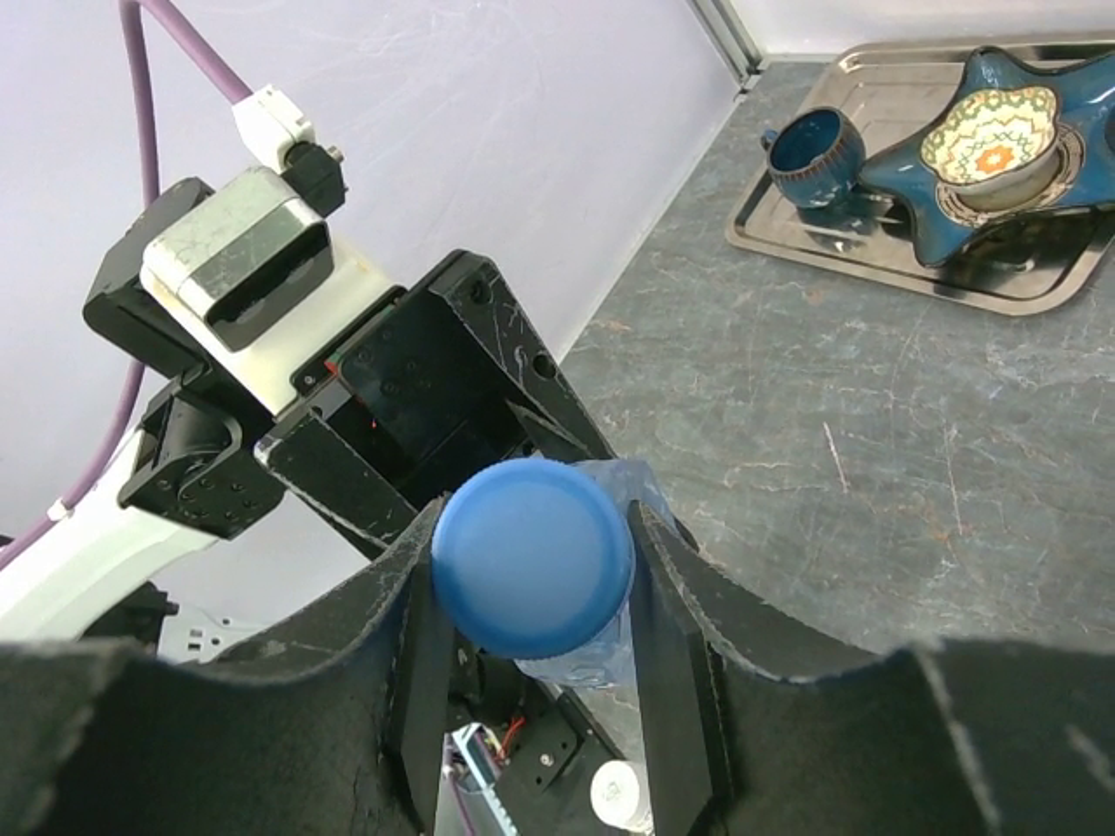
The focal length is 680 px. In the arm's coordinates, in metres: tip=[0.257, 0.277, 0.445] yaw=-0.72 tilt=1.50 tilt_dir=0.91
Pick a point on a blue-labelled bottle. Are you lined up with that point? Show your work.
Blue-labelled bottle: at (532, 539)
Going straight down, the gripper lands at: (982, 753)
Offset right in the picture ≈ 0.016 m (measured parallel to the ground, though from here the point appears left of the landing spot)
Offset up in the picture ≈ -0.019 m (measured parallel to the ground, though from here the point appears above the landing spot)
Picture right, in the arm's axes = (cos(yaw), sin(yaw)) = (cos(-0.72), sin(-0.72)) = (0.752, -0.659)
Picture up, in the arm's axes = (-sin(yaw), cos(yaw)) = (0.659, 0.752)
Move = offset right × picture right + offset up × picture up = 0.016 × (0.752, -0.659) + (-0.019) × (0.659, 0.752) = (0.000, -0.025) m
Target = tip + move = (0.257, 0.277) + (0.000, -0.025) = (0.257, 0.252) m
Distance to move = √(0.000² + (-0.025)²) = 0.025 m
Lined up (within 0.02 m)? 0.025 ≥ 0.02, so no
